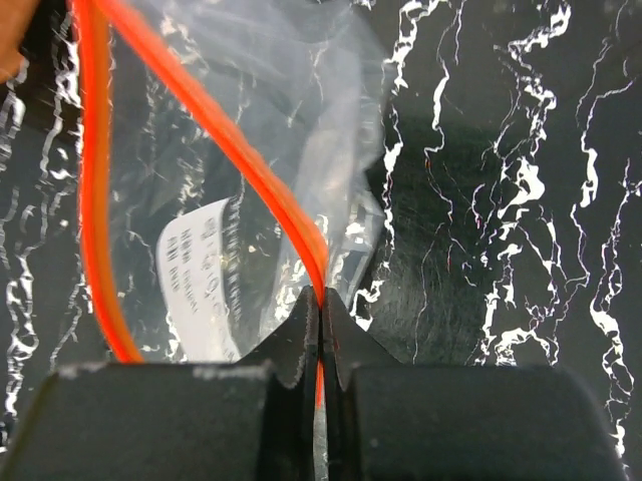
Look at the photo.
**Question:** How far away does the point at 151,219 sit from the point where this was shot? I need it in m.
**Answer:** 0.376 m, roughly.

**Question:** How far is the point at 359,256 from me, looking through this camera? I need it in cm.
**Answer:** The point at 359,256 sits about 36.2 cm away.

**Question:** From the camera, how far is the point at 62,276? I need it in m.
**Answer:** Estimated at 0.381 m.

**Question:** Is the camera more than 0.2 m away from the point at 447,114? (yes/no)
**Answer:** Yes.

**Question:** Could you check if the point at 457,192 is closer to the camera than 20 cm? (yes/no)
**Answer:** No.

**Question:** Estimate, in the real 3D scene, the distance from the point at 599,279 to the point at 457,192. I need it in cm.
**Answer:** I'd say 14.7 cm.

